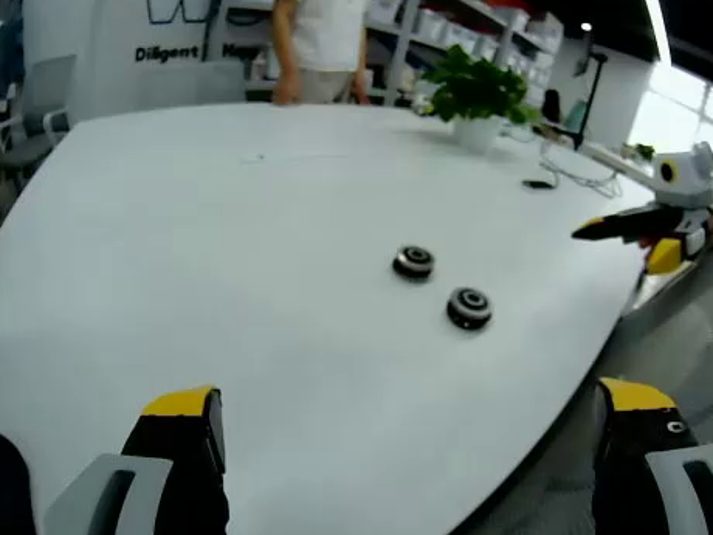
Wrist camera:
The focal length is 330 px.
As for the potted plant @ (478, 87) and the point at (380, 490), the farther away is the potted plant @ (478, 87).
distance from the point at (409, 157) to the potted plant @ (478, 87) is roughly 31 centimeters
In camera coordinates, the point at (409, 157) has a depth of 71 centimeters.
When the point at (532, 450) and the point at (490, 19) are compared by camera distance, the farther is the point at (490, 19).
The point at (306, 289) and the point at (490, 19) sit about 352 centimeters from each other.
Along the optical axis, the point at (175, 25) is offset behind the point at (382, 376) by 144 centimeters.
